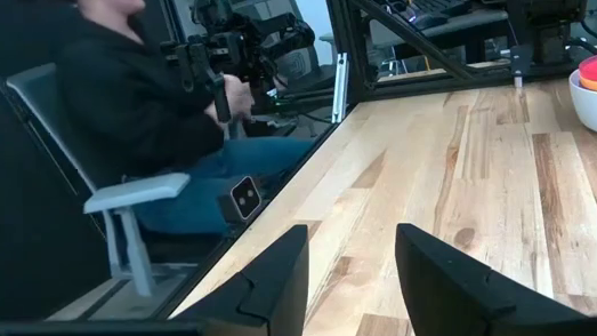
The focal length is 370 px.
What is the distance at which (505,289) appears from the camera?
6.3cm

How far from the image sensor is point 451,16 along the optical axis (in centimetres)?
105.0

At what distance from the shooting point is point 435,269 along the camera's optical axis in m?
0.074

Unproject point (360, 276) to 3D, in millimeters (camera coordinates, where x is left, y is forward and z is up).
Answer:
(-56, 328, -97)

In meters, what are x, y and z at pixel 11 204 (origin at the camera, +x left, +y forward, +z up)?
(1.042, 1.406, -0.132)

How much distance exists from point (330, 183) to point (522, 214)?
0.237 metres

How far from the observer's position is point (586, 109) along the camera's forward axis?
16.39 inches

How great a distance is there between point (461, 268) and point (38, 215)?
68.03 inches

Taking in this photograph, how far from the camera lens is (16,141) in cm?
142.8

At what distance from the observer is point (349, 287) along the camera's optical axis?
0.319 meters

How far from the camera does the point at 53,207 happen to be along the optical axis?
1496mm

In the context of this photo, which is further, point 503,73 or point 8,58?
point 8,58

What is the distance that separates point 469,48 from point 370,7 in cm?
45.4

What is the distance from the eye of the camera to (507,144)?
458 mm

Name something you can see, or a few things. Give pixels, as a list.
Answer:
- person [134, 95]

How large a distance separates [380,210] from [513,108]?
0.314m

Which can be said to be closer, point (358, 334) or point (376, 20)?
point (358, 334)

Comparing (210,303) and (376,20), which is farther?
(376,20)
